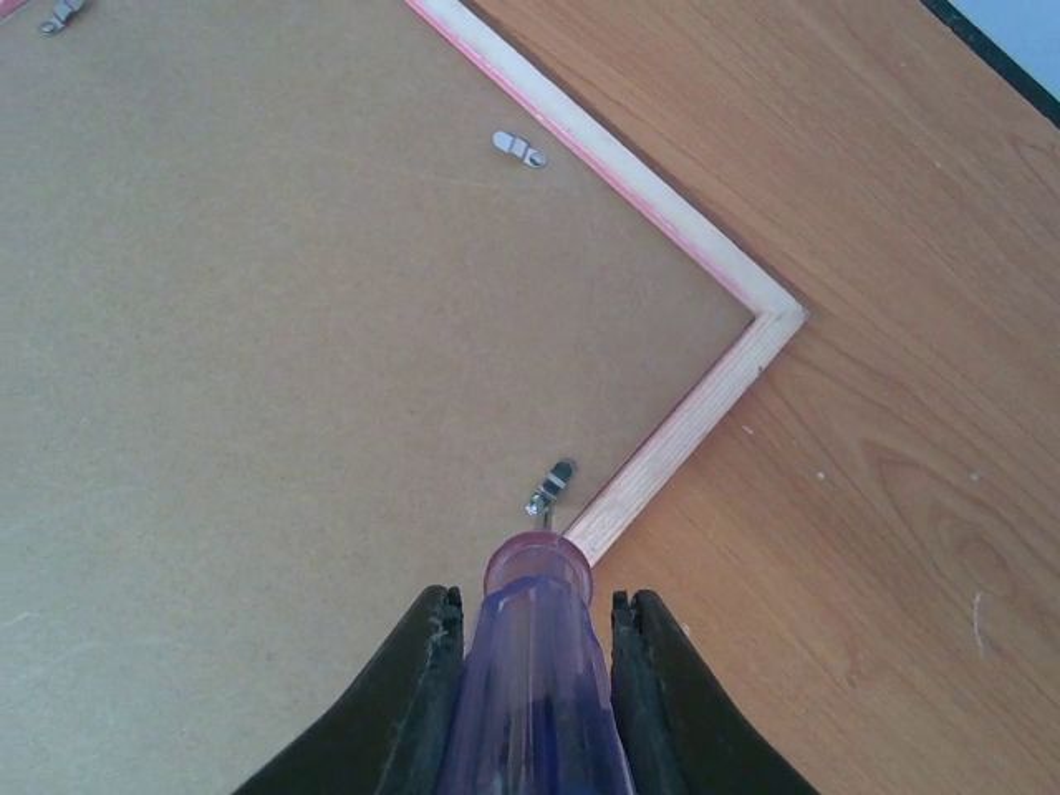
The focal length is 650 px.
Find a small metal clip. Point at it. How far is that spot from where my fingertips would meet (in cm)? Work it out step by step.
Where the fingertips would meet: at (539, 615), depth: about 9.6 cm
Small metal clip: at (505, 141), depth: about 27.4 cm
Forward = object depth - fingertip depth = 27.4 - 9.6 = 17.8 cm
Right of the fingertips: about -1.1 cm
Down from the fingertips: about -14.0 cm
Total distance = sqrt(forward^2 + right^2 + down^2) = sqrt(17.8^2 + (-1.1)^2 + (-14.0)^2) = 22.7 cm
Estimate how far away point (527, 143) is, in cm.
27.6
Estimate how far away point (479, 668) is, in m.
0.068
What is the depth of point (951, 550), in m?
0.266
